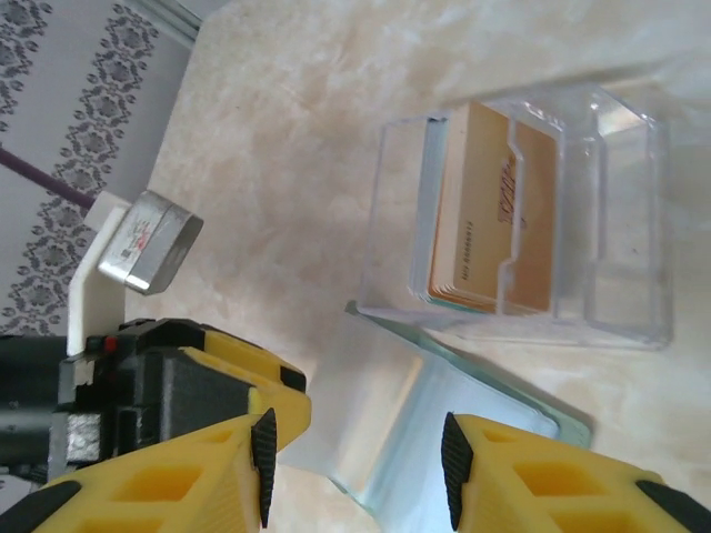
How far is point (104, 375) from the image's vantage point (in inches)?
7.01

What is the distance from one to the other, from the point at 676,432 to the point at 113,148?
751 millimetres

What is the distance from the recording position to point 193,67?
2.125 ft

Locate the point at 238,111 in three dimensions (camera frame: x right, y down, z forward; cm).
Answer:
(-13.6, -18.4, 50.2)

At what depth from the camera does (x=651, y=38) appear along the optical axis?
0.214 meters

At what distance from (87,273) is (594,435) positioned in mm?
228

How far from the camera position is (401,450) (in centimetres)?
24.7

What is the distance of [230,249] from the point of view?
1.419 feet

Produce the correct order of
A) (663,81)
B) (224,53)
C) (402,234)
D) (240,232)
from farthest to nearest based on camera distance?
1. (224,53)
2. (240,232)
3. (402,234)
4. (663,81)

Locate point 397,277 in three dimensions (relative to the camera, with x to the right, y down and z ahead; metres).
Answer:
(0.027, 0.004, 0.282)

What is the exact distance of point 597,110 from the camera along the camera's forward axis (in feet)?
0.732

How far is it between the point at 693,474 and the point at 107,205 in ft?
0.878

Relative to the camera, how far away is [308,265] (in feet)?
1.131

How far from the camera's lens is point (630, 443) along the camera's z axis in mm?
177

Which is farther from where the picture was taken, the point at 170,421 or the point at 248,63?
the point at 248,63

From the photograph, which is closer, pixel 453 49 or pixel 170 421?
pixel 170 421

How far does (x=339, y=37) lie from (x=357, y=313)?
0.268m
